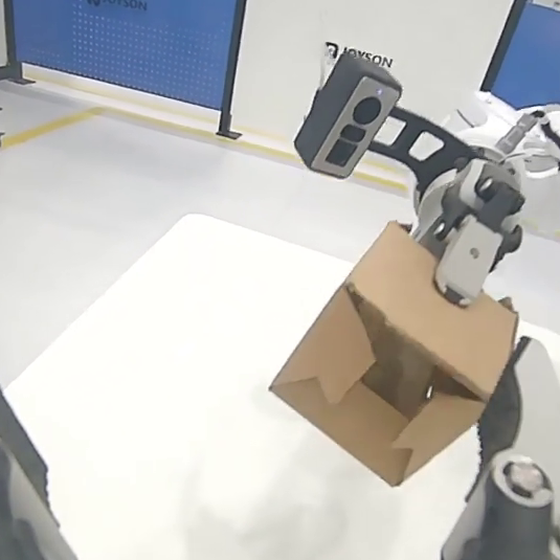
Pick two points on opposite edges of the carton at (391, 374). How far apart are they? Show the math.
Actual size ≈ 8.9 cm
Edges: (339, 445), (448, 299)
Apparent size = √((448 - 339)² + (445 - 299)²) = 182 px
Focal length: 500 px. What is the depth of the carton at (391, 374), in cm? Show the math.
Depth = focal length × actual size / apparent size = 500 × 8.9 / 182 = 24.5 cm
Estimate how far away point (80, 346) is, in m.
0.480
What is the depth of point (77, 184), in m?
2.226
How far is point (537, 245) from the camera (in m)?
2.685
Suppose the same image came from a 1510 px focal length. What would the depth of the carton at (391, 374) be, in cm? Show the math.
Depth = focal length × actual size / apparent size = 1510 × 8.9 / 182 = 73.8 cm
